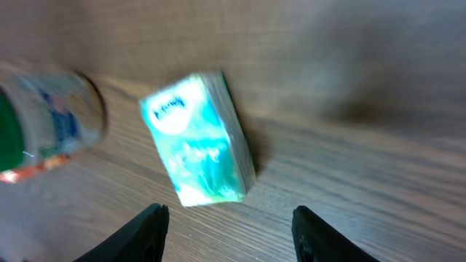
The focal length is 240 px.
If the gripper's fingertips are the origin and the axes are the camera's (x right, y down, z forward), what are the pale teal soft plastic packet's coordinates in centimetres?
-2.5, -3.9, 3.6

